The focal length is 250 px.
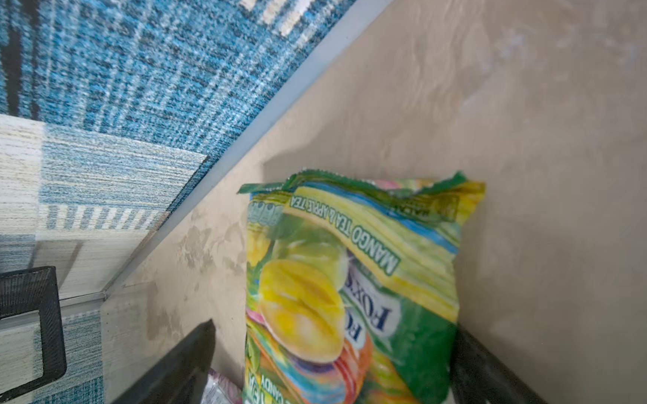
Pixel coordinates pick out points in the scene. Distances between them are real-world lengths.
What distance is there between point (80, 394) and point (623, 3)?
91.9 centimetres

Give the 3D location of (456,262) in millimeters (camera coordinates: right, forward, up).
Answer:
(51, 96, -22)

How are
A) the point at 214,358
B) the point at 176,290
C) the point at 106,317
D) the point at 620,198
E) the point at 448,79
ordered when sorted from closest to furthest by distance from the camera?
the point at 620,198 < the point at 448,79 < the point at 214,358 < the point at 176,290 < the point at 106,317

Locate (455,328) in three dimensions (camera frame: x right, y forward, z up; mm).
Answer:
(42, 79, -37)

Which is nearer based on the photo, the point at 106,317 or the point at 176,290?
the point at 176,290

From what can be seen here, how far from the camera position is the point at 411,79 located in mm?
108

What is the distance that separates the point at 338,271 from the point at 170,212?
0.327 meters

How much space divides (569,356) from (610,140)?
6.1 cm

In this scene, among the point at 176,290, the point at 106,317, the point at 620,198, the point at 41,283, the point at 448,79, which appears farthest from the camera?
the point at 106,317

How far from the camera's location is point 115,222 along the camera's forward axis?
12.93 inches

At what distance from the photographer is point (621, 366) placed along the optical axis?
69 mm

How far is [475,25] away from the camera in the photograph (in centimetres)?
9.2

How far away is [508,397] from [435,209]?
47 mm

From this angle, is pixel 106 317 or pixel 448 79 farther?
pixel 106 317

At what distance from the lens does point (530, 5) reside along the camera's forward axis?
0.268ft

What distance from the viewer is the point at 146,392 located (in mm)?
65

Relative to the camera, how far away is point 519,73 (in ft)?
0.274

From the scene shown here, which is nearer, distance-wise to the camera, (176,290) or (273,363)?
(273,363)

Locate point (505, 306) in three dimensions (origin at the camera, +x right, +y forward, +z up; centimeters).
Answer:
(6.3, 8.6, -3.4)

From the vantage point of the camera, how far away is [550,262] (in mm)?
79

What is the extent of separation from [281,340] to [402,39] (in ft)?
0.439

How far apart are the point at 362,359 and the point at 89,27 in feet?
0.643

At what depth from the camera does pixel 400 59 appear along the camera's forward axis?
0.112 meters
